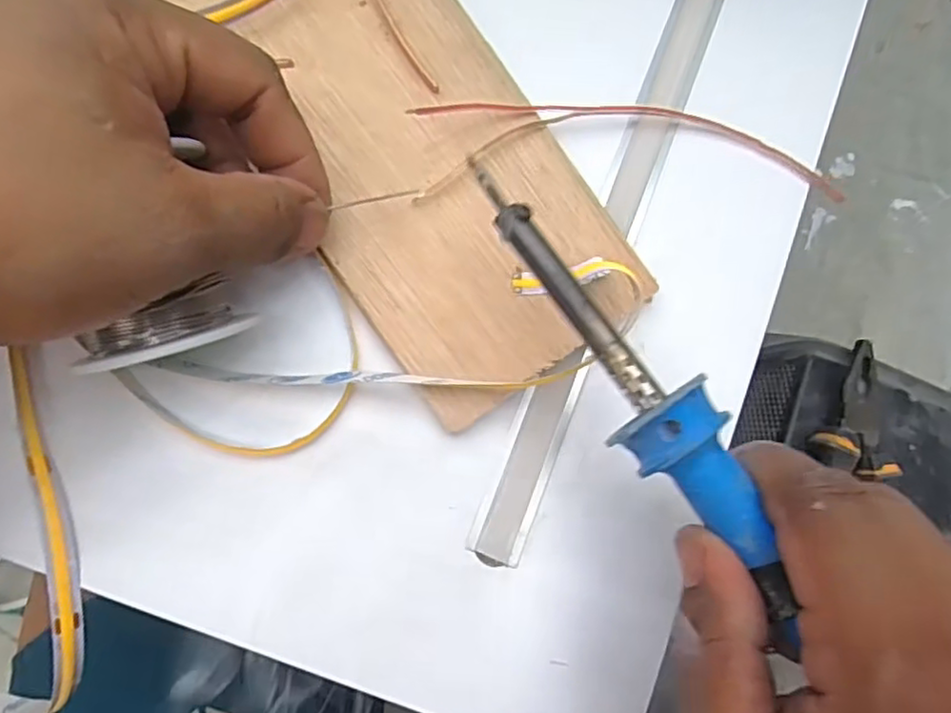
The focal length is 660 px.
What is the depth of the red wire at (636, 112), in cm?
25.3
